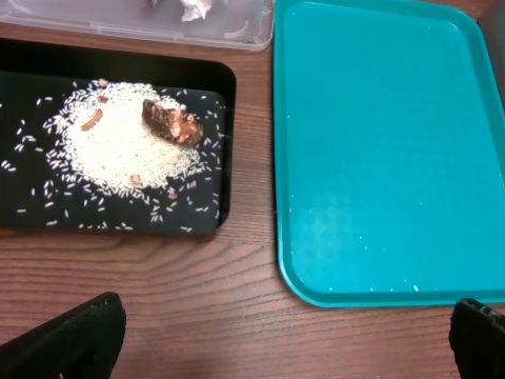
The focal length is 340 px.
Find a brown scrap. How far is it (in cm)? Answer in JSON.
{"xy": [175, 125], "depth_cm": 35.0}
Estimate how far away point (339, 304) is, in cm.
32.2
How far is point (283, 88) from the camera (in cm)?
40.8
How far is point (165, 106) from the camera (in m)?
0.37
